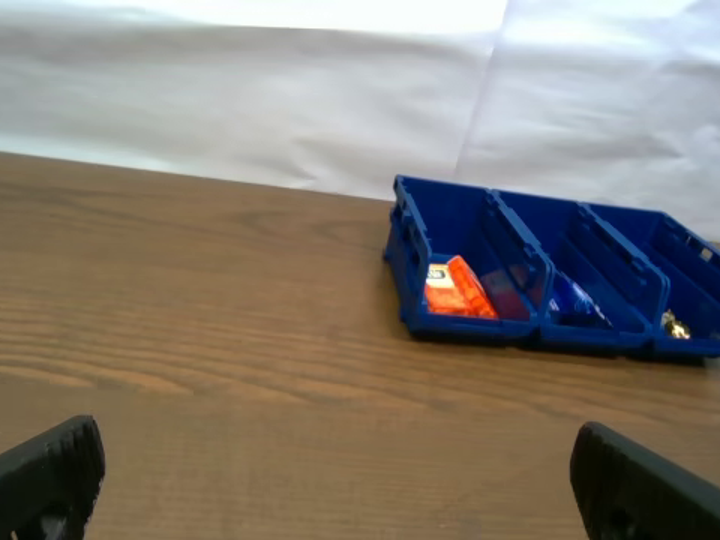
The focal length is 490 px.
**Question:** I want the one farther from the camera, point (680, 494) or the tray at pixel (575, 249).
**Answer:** The tray at pixel (575, 249)

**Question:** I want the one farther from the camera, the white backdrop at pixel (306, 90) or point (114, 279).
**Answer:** The white backdrop at pixel (306, 90)

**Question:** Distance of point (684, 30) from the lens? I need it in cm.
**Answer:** 54.3 cm

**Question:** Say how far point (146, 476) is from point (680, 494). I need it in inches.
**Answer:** 10.1 in

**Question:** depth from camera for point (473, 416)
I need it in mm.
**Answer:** 342 mm

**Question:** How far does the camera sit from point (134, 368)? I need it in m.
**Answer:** 0.315 m

